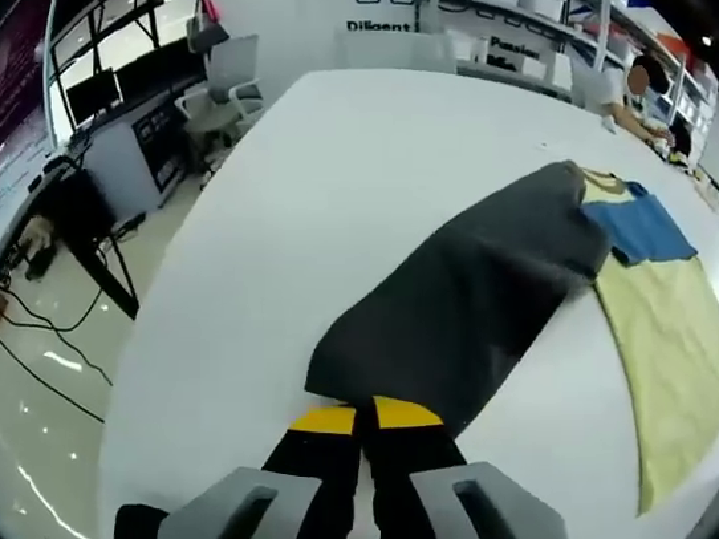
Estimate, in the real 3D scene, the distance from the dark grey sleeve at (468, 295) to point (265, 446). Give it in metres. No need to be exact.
0.15 m
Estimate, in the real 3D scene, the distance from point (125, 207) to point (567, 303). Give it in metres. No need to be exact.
2.23 m
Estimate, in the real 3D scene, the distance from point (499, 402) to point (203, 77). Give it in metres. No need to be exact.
2.50 m
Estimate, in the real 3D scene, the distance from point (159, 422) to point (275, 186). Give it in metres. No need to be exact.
0.24 m
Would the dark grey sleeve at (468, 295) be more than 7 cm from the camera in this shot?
yes
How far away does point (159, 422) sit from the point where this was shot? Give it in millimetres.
122 mm
